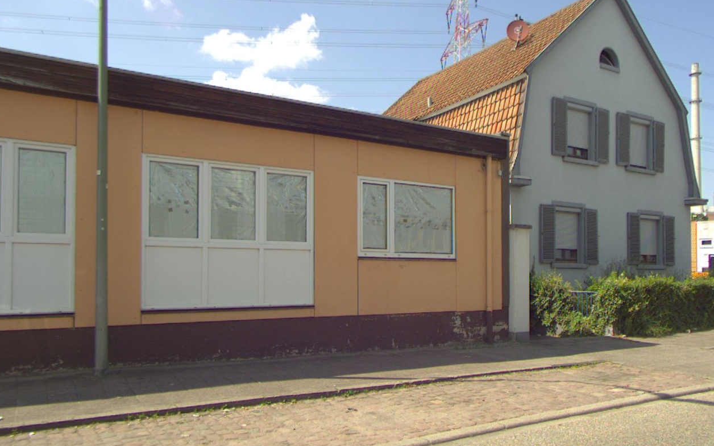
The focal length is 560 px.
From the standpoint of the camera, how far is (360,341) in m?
9.72

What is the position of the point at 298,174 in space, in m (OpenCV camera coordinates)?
(-0.97, -0.76, 9.37)

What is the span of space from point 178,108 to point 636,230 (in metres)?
16.3

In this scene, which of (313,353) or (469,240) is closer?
(313,353)

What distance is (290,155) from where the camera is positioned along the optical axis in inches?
364

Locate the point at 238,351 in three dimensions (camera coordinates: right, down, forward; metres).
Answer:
(-1.83, 1.90, 8.53)

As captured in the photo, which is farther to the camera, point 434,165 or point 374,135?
point 434,165

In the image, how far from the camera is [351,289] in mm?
9691

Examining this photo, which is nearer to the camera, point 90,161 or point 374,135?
point 90,161

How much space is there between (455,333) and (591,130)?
10.0 metres

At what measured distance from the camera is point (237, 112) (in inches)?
346

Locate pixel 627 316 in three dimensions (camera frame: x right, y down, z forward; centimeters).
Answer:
(657, 219, 1351)

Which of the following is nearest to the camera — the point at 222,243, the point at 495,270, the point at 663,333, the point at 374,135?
the point at 222,243

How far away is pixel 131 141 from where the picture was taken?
7.96 meters

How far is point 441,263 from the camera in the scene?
1080 cm

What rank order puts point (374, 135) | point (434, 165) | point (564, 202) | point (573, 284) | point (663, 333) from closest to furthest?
1. point (374, 135)
2. point (434, 165)
3. point (663, 333)
4. point (573, 284)
5. point (564, 202)

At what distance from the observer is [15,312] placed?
7.05 meters

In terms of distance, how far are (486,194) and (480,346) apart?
3047 millimetres

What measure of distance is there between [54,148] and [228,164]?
2.38 meters

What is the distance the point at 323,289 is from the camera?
9410 mm

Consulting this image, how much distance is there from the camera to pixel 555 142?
1674cm

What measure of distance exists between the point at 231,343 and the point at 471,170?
5.81 m

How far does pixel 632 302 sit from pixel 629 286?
407 mm
